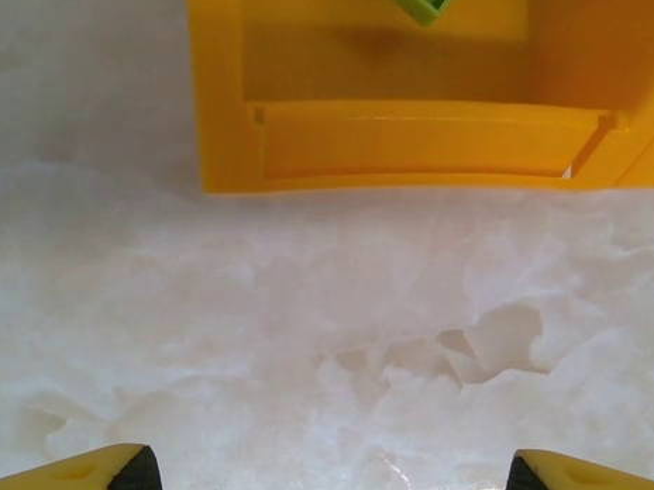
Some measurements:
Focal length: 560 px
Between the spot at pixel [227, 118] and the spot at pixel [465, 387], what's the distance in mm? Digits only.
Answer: 126
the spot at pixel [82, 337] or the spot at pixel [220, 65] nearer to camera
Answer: spot at pixel [220, 65]
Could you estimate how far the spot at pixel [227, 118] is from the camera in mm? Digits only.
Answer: 123
